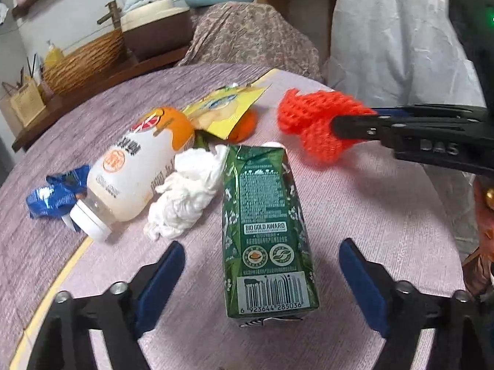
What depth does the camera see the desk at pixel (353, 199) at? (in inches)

7.2 inches

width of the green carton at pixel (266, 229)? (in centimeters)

4.5 centimeters

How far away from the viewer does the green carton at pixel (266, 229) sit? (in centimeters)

11.4 centimeters

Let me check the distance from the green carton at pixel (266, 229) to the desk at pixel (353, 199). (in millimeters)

102 millimeters

